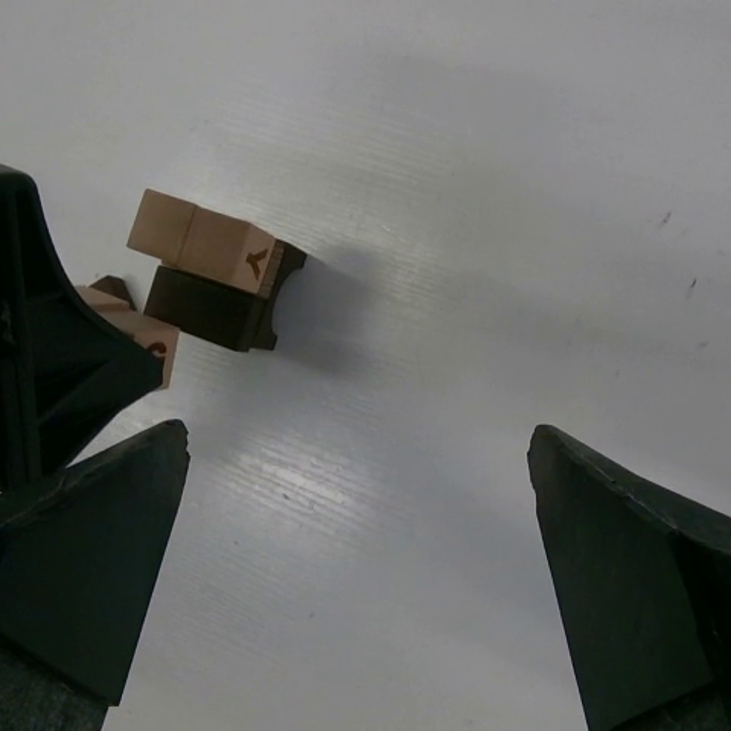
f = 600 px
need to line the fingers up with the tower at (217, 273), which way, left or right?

Left

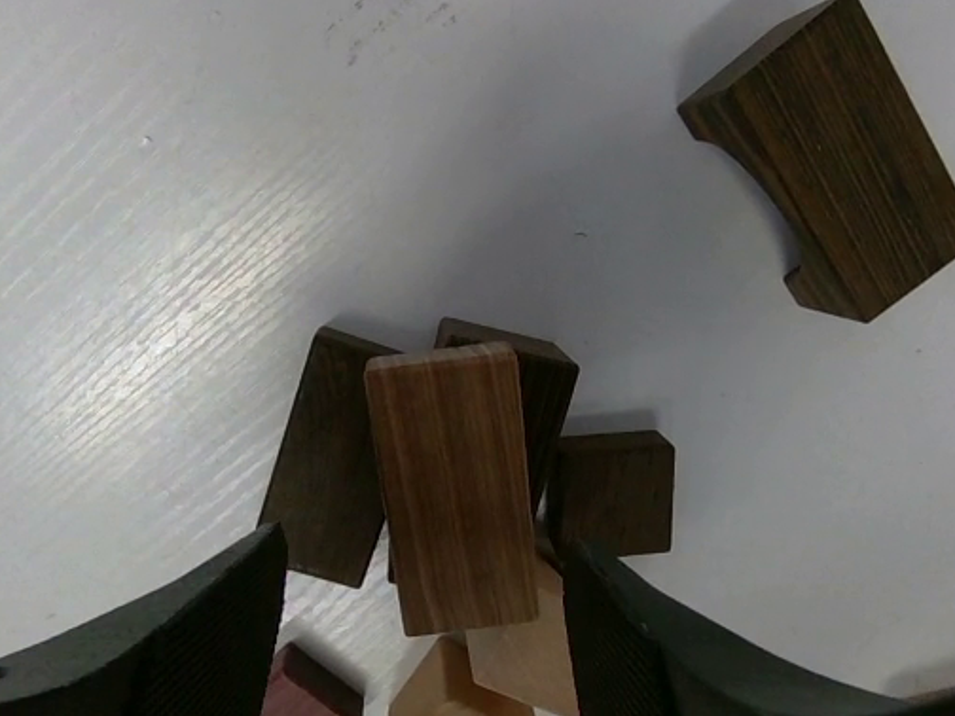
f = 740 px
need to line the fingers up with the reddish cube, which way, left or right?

Left

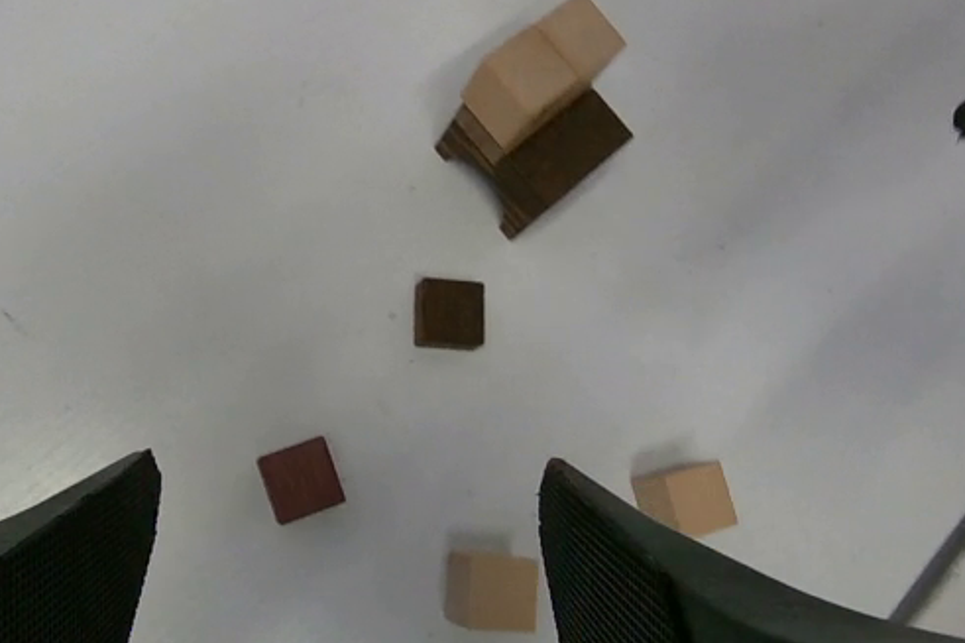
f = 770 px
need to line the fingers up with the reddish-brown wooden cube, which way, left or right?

Left

